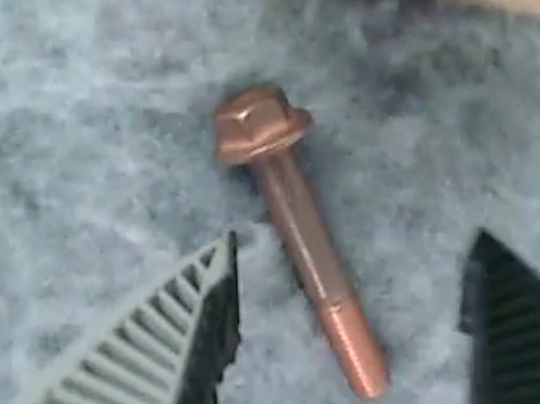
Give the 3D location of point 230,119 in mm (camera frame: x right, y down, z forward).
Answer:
(-8, -16, 138)

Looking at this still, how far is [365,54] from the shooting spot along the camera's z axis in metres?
0.150

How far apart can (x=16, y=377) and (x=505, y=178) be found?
0.114 metres

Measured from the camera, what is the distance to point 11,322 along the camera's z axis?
0.142 meters

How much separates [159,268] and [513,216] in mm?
84

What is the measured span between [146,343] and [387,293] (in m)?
0.075

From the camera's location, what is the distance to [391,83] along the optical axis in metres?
0.152

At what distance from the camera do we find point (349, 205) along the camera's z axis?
156 mm

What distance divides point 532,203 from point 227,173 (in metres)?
0.075

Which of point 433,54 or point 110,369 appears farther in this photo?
point 433,54

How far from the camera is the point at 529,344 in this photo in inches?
3.85

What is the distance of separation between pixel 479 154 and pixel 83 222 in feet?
0.289

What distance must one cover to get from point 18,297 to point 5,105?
3.7cm

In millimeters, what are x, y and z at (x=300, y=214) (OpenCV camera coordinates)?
(6, 3, 147)

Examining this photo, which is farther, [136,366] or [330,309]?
[330,309]

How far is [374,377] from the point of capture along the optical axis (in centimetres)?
15.9

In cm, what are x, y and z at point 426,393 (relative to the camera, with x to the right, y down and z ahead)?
(3.7, 4.6, 17.0)

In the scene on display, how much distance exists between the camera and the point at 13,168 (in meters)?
0.137

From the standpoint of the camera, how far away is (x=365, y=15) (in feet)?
0.485

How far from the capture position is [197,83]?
0.142 metres

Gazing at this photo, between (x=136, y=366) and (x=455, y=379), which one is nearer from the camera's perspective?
(x=136, y=366)
